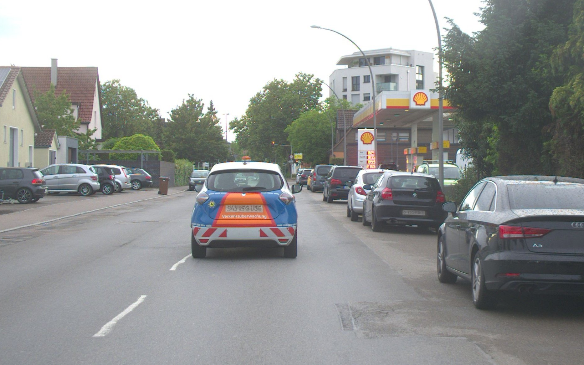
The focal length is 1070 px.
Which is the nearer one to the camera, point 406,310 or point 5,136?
point 406,310

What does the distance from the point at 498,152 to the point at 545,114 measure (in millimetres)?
7121

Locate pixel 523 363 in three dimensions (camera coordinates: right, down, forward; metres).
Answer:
(1.79, 1.39, 8.31)

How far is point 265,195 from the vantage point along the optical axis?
53.7 ft

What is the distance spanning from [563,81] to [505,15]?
2.89 meters

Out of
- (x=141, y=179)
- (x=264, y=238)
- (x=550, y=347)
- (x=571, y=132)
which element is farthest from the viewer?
(x=141, y=179)

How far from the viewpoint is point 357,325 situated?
10.3 metres

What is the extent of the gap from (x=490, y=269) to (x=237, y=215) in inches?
234

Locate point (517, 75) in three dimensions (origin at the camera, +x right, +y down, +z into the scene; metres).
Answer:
(5.03, -2.38, 23.98)

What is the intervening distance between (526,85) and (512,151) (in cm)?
427

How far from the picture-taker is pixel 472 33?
25572 mm

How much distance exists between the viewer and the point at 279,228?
643 inches

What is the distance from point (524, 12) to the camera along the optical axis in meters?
25.1

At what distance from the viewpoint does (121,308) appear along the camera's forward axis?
11200 mm

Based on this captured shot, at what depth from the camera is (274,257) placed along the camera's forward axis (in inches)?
679

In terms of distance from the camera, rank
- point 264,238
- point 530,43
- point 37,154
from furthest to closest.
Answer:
point 37,154
point 530,43
point 264,238

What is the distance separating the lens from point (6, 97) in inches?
2071

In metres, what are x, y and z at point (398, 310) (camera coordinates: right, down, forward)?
(1.12, 1.33, 11.23)

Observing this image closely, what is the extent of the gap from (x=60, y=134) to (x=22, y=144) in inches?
368

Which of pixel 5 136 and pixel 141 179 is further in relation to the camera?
pixel 141 179

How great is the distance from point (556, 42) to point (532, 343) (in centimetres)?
1553

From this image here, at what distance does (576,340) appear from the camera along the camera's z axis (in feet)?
30.8

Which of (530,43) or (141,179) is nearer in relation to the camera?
(530,43)
